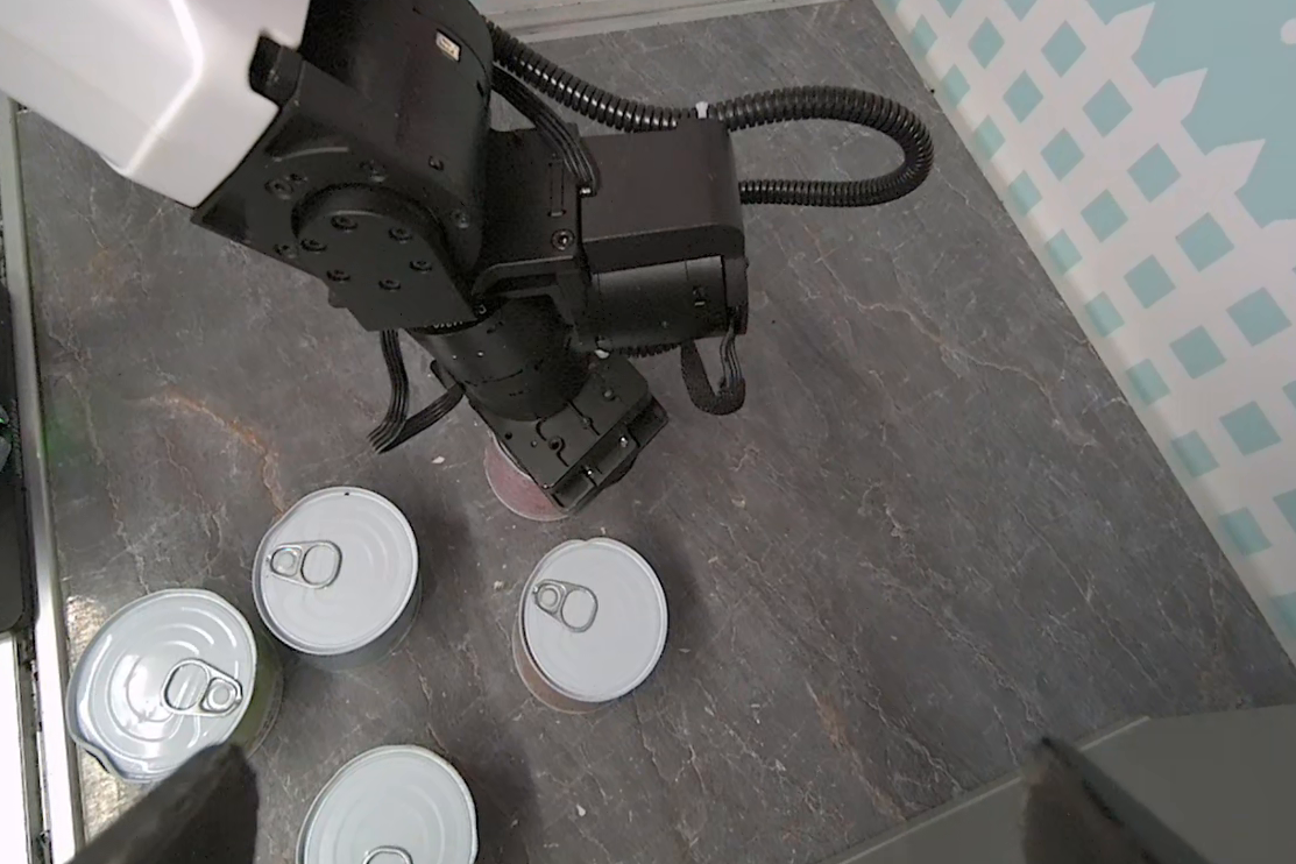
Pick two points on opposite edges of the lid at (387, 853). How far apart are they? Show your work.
Actual size ≈ 7.3 cm
Opposite edges: (298, 853), (474, 853)
Apparent size = 474 − 298 = 176 px
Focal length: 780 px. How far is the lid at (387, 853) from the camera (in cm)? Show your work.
Depth = focal length × actual size / apparent size = 780 × 7.3 / 176 = 32.4 cm
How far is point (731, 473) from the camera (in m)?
0.51
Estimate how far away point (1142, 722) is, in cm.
46.7
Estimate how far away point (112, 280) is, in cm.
48.2
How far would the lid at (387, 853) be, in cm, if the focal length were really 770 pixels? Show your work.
Depth = focal length × actual size / apparent size = 770 × 7.3 / 176 = 31.9 cm
